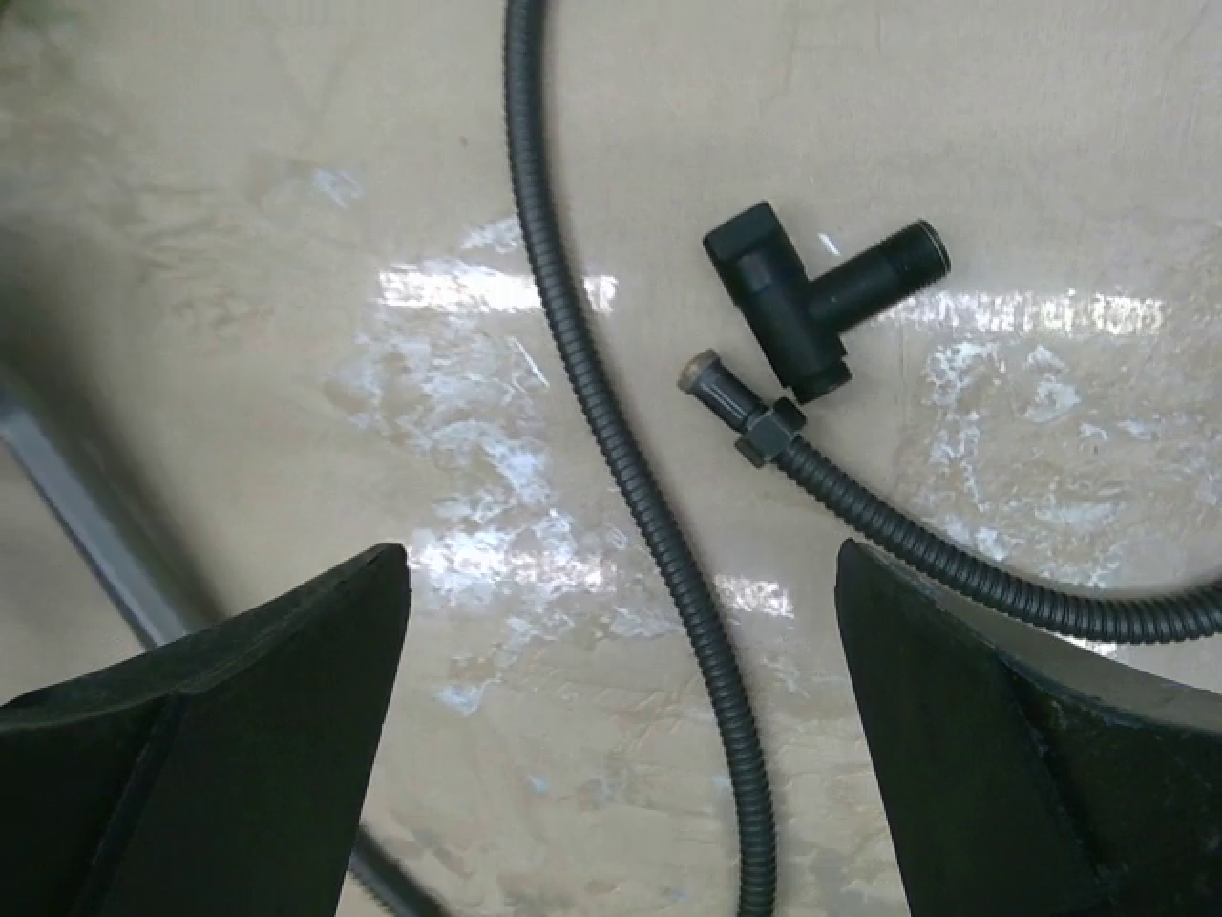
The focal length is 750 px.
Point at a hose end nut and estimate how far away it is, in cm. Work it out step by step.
Position in the image: (774, 428)
Edge pixels: (745, 457), (795, 407)
Size in the image = √((795 − 745)² + (457 − 407)²) = 71 px
Physical size ≈ 2.3 cm
Distance = focal length × physical size / size in the image = 750 × 2.3 / 71 = 24.3 cm
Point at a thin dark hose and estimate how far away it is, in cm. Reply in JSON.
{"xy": [690, 591], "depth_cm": 26.9}
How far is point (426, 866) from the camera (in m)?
0.323
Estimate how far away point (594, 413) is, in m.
0.269
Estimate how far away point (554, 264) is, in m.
0.270
